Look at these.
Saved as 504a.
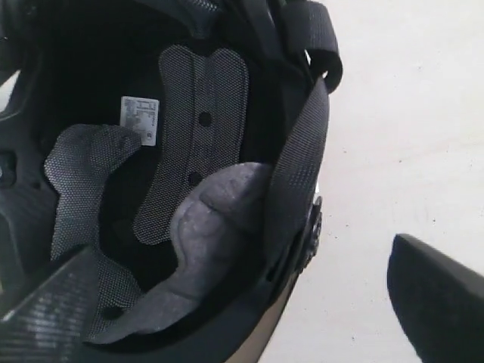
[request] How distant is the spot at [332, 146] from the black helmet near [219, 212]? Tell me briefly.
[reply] About 173 mm.
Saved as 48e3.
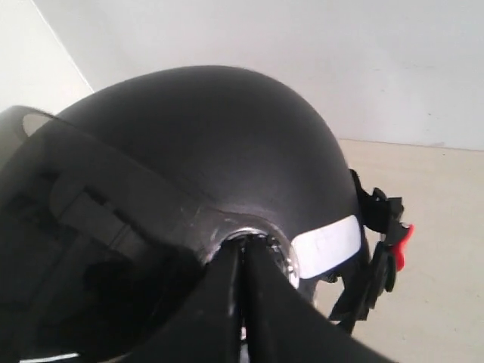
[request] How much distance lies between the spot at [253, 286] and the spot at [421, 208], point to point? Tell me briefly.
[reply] Around 551 mm, point to point.
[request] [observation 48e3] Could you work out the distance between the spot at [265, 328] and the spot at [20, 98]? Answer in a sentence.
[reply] It comes to 747 mm.
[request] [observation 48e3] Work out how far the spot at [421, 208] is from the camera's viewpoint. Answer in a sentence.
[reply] I'd estimate 568 mm.
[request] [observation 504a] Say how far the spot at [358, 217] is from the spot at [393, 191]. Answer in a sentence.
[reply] It comes to 34 mm.
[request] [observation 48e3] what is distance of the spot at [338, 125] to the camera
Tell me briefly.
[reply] 678 mm from the camera.
